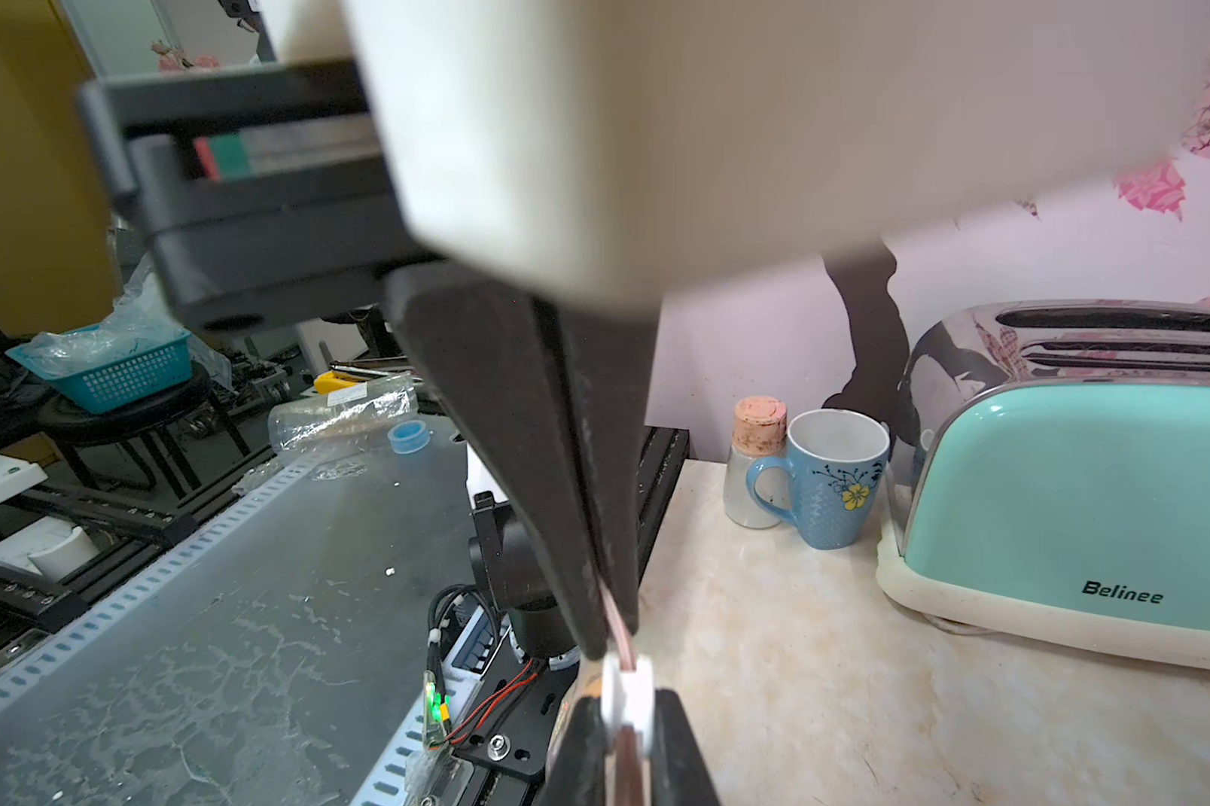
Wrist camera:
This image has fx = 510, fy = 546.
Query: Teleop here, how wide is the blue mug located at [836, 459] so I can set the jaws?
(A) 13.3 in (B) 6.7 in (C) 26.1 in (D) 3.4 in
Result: (D) 3.4 in
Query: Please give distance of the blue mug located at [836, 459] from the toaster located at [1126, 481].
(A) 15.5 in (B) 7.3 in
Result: (B) 7.3 in
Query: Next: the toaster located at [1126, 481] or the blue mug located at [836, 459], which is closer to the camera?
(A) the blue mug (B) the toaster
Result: (B) the toaster
